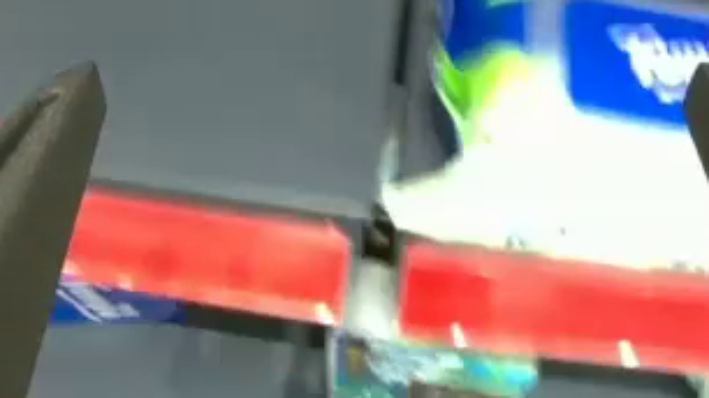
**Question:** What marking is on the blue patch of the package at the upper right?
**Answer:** It has white lettering on it, too blurred to read clearly.

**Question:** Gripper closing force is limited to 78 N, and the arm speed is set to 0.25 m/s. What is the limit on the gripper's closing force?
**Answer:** The gripper's closing force is limited to 78 N.

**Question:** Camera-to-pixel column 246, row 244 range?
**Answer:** approximately 29.4 centimeters

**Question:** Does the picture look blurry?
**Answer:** Yes, quite blurry.

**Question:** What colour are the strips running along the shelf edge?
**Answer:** The strips are bright red.

